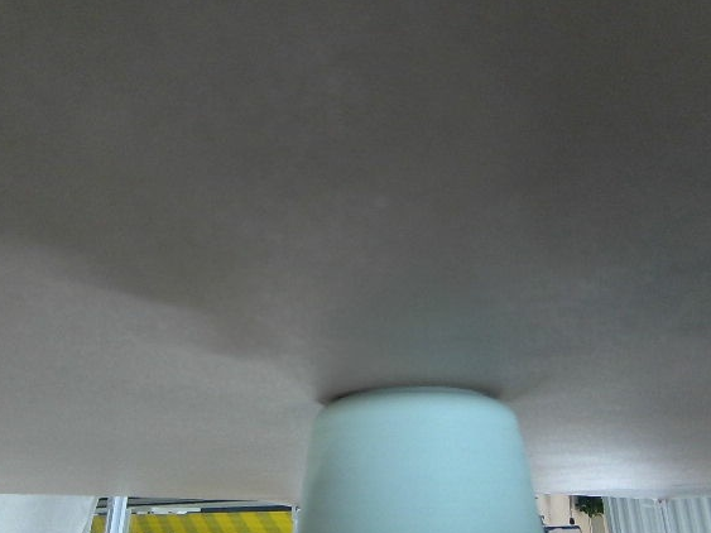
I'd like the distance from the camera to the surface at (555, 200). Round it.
~7 centimeters
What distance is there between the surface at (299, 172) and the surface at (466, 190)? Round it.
~2 centimeters
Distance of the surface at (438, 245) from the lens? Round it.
~8 centimeters
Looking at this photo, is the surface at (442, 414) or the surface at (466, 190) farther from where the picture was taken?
the surface at (442, 414)
